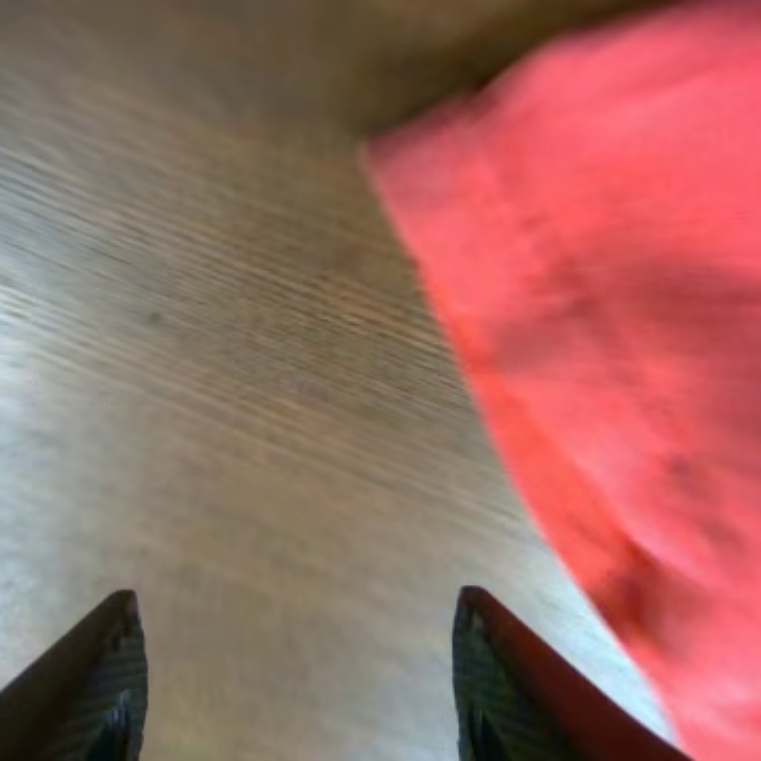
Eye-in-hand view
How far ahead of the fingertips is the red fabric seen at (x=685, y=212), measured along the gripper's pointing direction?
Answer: About 0.039 m, forward only.
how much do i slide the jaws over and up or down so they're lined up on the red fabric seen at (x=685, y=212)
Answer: 0.062 m to the right and 0.049 m up, roughly.
